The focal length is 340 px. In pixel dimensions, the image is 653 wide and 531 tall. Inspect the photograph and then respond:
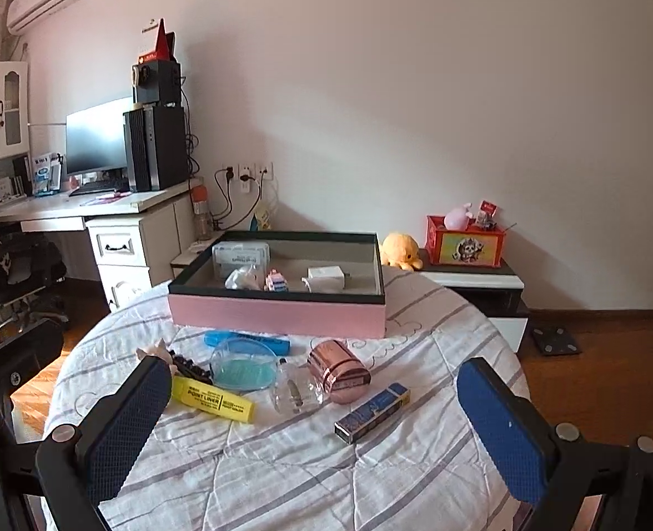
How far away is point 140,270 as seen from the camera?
1206mm

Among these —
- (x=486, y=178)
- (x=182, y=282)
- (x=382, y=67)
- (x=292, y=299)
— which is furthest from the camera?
(x=486, y=178)

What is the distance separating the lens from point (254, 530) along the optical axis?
179 millimetres

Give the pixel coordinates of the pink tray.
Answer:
(277, 317)

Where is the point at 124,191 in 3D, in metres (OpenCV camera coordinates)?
(-0.921, -0.339, 1.349)

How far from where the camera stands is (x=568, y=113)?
1.27 metres

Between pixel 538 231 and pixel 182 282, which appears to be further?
pixel 538 231

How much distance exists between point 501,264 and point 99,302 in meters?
2.27

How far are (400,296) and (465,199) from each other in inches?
46.75

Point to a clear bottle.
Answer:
[294, 389]

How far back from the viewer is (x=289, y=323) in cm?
41.3

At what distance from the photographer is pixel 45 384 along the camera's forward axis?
111.2cm

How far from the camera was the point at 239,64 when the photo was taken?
1.38m

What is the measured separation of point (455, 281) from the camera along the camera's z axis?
1.27 m

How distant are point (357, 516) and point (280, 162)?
1.51 meters

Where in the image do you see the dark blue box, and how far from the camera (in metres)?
(372, 412), 0.280 metres

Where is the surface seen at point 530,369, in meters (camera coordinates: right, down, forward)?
(0.936, 0.473, 1.319)

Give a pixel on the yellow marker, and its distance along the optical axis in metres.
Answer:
(214,400), 0.286 metres

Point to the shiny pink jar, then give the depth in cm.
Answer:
(338, 372), 29.8 cm

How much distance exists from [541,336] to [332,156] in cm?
140.1

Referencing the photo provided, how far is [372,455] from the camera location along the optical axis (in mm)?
248

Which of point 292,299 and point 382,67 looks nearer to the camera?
point 292,299
